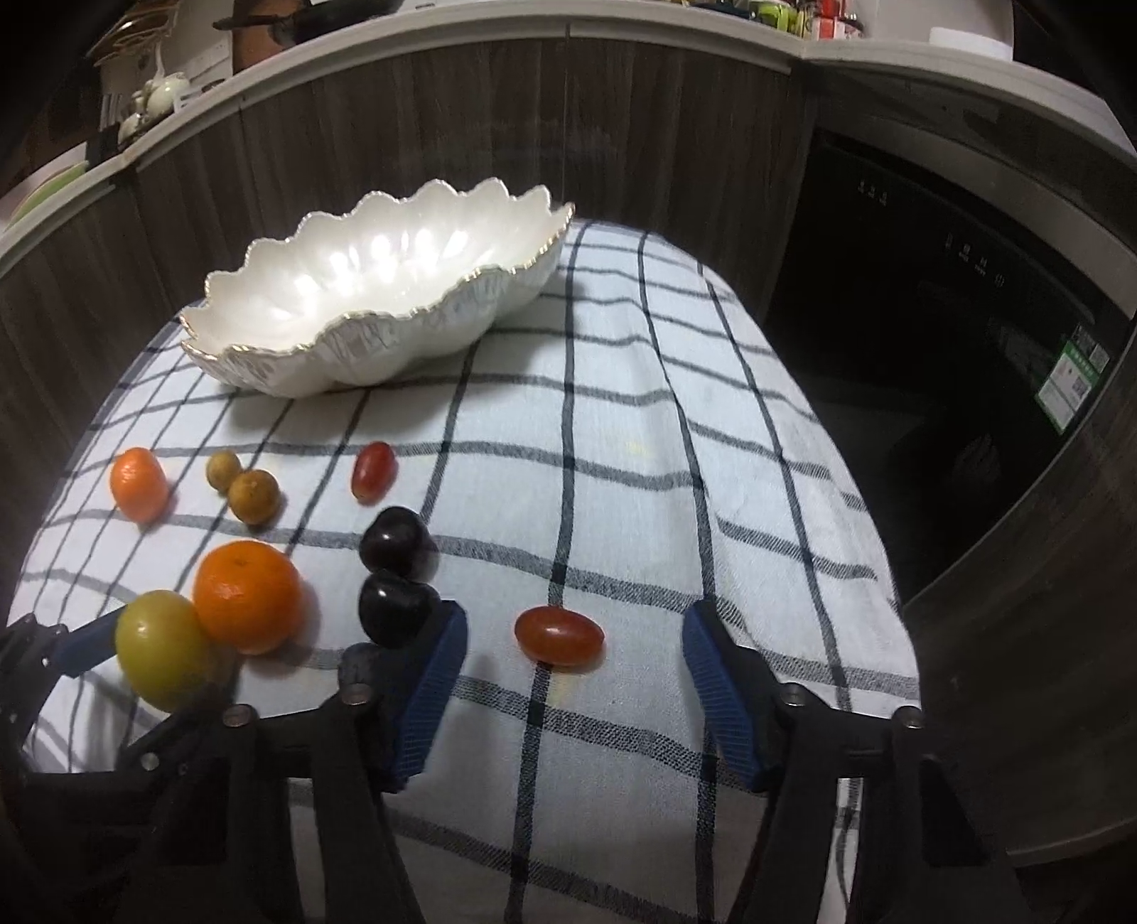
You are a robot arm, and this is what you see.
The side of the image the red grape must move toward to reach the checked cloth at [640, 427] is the right.
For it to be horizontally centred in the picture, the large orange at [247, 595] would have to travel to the right.
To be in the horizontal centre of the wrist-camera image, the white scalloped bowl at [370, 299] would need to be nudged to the right.
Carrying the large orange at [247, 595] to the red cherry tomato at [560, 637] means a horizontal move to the right in the frame.
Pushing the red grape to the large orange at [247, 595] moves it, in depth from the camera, closer
